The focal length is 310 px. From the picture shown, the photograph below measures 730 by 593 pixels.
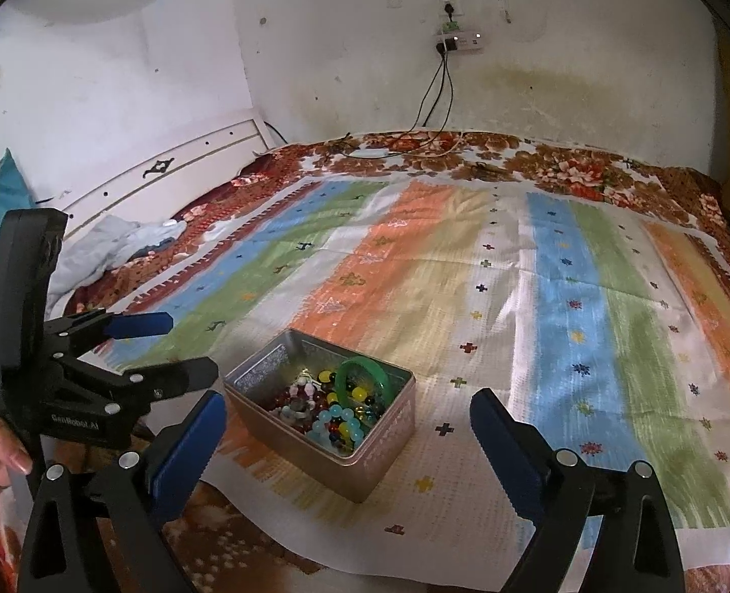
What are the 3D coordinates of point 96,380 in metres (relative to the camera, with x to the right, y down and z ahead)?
(-0.119, 0.036, 0.096)

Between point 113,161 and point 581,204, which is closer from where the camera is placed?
point 581,204

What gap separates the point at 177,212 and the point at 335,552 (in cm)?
110.2

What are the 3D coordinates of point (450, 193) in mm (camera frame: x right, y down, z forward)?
(214, -257, 727)

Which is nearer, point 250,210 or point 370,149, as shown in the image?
point 250,210

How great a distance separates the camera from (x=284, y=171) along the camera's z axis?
3.620 feet

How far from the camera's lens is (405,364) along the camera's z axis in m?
0.328

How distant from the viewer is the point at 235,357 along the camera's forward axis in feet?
1.180

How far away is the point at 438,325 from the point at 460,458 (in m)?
0.181

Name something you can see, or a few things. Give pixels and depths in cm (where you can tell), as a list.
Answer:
- open metal tin [385,434]: 20.2 cm
- pale blue bead bracelet [330,418]
- green bangle [353,363]
- power strip [457,41]

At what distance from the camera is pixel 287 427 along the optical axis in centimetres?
19.8

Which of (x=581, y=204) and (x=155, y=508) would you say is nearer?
(x=155, y=508)

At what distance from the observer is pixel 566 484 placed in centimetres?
5.5

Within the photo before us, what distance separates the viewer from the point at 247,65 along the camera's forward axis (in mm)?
1132

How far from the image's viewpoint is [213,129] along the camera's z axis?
1.085 m

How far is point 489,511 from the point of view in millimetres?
176

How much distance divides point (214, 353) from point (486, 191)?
712 millimetres

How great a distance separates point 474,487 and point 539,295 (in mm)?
292
